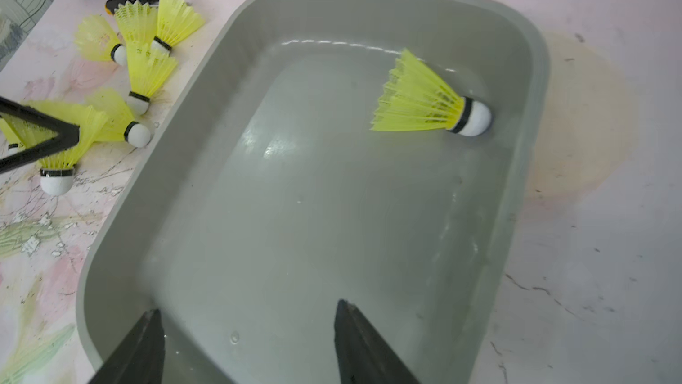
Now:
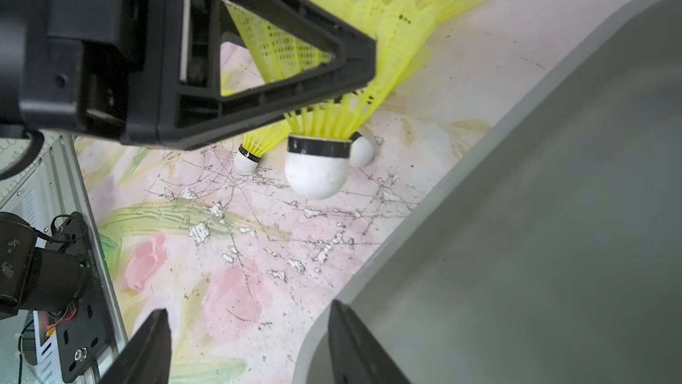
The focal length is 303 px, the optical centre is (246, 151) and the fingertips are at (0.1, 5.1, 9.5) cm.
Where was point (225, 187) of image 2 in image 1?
[51, 198]
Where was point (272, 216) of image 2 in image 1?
[89, 206]
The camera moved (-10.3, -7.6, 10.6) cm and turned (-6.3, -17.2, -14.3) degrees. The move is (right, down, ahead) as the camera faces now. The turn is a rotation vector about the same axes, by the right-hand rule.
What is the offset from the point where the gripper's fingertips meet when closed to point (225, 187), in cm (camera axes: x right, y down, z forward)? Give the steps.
Same point in image 1: (51, 198)
Lens distortion: small
With the camera's turn undone = (51, 198) rotated by (6.3, 17.2, 14.3) degrees = (161, 128)
Disparity in x = 161 - 225 = -64 px
Pixels from centre = 161 - 246 = -85 px
Depth = (focal length * move right - pixels from centre * move ahead) / disparity = (303 * (-10.3) - (-85) * 10.6) / (-64) = (-3120.9 - (-901)) / (-64) = -2219.9 / (-64) = 34.7 cm
Right of the camera: about -2.4 cm
Down from the camera: about 3.8 cm
From the fingertips = (right, down, depth) - fingertips = (-2.4, 3.8, 34.7) - (0.1, 5.1, 9.5) = (-2.5, -1.3, 25.2) cm
If I closed now, would that point be between the fingertips? no
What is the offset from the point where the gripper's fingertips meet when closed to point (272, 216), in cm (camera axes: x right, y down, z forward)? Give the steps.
Same point in image 1: (89, 206)
Lens distortion: small
With the camera's turn undone = (89, 206) rotated by (6.3, 17.2, 14.3) degrees = (188, 143)
Disparity in x = 188 - 272 = -84 px
Pixels from centre = 188 - 246 = -58 px
Depth = (focal length * move right - pixels from centre * move ahead) / disparity = (303 * (-10.3) - (-58) * 10.6) / (-84) = (-3120.9 - (-614.8)) / (-84) = -2506.1 / (-84) = 29.8 cm
Right of the camera: about 2.6 cm
Down from the camera: about 6.0 cm
From the fingertips = (right, down, depth) - fingertips = (2.6, 6.0, 29.8) - (0.1, 5.1, 9.5) = (2.5, 0.9, 20.3) cm
If I closed now, would that point be between the fingertips? no
